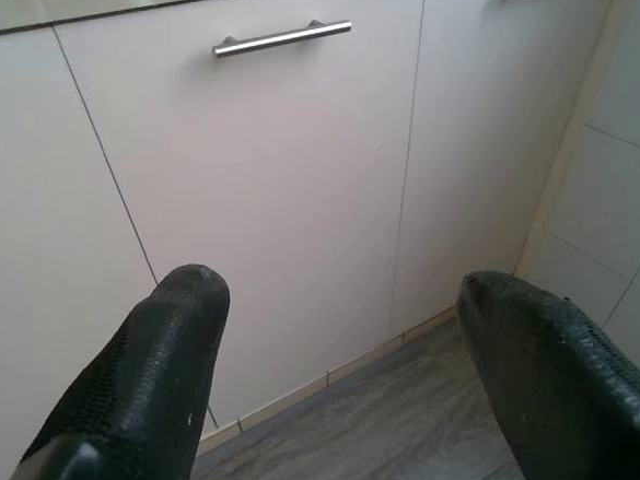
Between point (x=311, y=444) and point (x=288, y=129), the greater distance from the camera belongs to point (x=311, y=444).
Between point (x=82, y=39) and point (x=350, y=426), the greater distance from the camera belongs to point (x=350, y=426).
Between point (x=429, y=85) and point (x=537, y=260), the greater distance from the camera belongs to point (x=537, y=260).
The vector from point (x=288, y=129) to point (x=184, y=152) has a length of 125mm.
